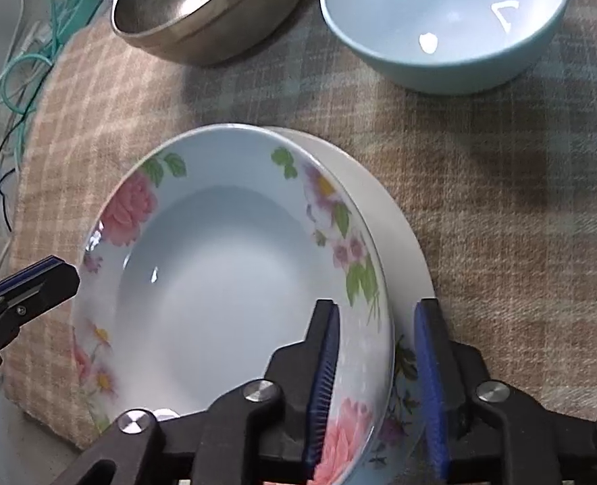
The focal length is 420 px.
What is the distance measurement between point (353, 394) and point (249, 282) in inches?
3.18

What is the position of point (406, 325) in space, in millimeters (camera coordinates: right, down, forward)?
(40, 32, 154)

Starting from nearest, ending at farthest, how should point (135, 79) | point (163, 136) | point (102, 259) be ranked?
point (102, 259) → point (163, 136) → point (135, 79)

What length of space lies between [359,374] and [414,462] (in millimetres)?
68

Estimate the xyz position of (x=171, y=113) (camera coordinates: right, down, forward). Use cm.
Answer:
(-9.4, -8.9, 28.0)

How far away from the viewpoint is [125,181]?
20.9 cm

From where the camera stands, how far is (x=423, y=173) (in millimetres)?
187

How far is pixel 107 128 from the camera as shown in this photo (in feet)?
1.03

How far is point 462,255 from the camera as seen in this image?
0.573ft

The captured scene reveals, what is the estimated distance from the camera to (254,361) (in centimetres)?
19.4

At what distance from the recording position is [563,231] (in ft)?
0.50

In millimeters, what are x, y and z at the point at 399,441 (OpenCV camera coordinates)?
(36, 79, 148)

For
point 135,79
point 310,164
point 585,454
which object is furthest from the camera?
point 135,79

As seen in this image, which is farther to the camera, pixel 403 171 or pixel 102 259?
pixel 102 259

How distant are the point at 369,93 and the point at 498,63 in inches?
3.46

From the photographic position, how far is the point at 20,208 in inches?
15.07

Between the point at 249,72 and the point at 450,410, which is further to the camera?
the point at 249,72

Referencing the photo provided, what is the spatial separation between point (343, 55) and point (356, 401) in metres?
0.18

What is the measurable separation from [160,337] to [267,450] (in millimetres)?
159

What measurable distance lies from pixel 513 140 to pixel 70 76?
441 millimetres

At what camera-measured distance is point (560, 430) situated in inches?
2.57

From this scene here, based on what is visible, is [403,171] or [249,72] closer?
[403,171]

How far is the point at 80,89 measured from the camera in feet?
1.21
